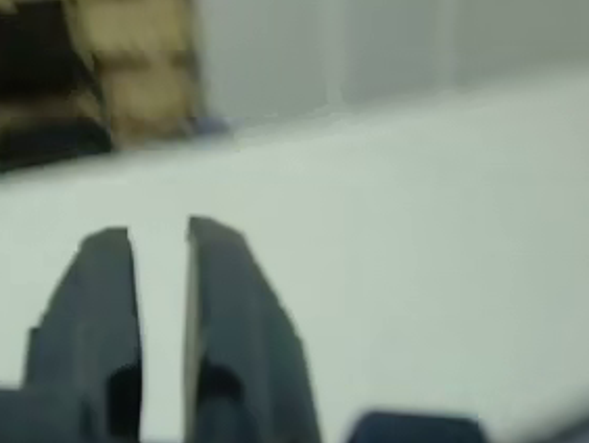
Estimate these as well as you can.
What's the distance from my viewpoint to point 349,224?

Around 0.50 metres.

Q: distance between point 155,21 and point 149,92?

Roughly 0.34 metres in a straight line.

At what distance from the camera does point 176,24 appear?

Somewhere near 3.18 metres.

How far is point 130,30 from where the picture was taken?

About 3.10 metres.

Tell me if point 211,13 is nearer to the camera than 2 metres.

no

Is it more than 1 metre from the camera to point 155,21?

yes

